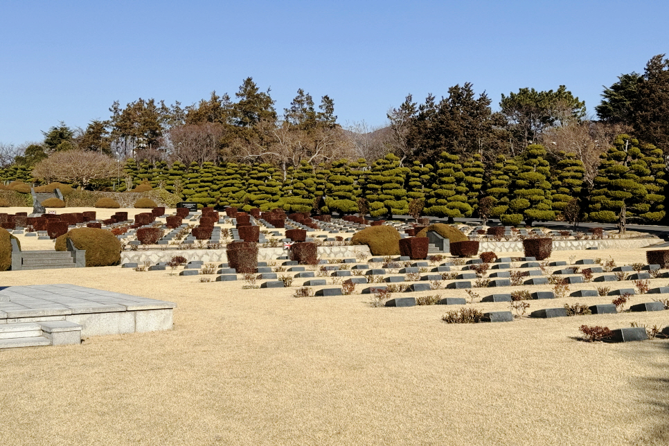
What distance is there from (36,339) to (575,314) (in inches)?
341

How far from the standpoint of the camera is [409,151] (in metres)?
66.6

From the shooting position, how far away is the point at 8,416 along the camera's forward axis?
5.97 metres

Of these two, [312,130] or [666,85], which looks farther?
[312,130]

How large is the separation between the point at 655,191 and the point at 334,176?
76.2 feet

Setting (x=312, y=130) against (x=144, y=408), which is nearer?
(x=144, y=408)

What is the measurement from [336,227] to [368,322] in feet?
92.5

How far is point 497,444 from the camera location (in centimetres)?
525

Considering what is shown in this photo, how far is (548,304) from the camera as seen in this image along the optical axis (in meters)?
12.9

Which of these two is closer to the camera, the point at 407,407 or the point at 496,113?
the point at 407,407

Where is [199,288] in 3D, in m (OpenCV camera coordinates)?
(-3.21, 1.56, 15.67)

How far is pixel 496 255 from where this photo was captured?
915 inches

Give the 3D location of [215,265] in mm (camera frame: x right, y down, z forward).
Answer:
(-3729, 1337, 20672)

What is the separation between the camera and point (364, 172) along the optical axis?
53.9 m

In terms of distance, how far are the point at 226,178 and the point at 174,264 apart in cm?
4374

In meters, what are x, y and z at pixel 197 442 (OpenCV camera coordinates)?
(-1.12, 1.79, 5.36)

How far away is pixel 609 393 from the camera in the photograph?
651 cm

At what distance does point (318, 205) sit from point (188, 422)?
160 feet

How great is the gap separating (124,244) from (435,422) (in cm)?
2260

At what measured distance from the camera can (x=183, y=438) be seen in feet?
17.9

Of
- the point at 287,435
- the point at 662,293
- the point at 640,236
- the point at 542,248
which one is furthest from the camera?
the point at 640,236

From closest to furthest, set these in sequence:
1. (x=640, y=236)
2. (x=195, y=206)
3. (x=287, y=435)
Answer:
(x=287, y=435) → (x=640, y=236) → (x=195, y=206)

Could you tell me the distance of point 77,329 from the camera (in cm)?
906
